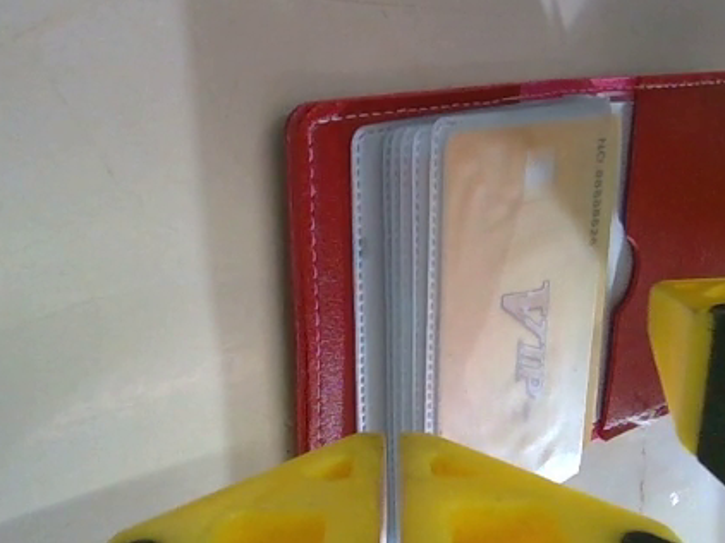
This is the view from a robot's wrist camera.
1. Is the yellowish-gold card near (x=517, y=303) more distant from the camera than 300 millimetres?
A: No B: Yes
A
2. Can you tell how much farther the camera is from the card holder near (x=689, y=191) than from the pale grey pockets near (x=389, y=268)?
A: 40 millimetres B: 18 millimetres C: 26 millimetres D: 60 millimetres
D
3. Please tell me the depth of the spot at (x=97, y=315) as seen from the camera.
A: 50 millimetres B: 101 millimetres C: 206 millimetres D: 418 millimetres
B
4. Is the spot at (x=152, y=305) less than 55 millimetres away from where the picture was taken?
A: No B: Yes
A
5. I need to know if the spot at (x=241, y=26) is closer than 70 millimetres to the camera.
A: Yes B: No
B
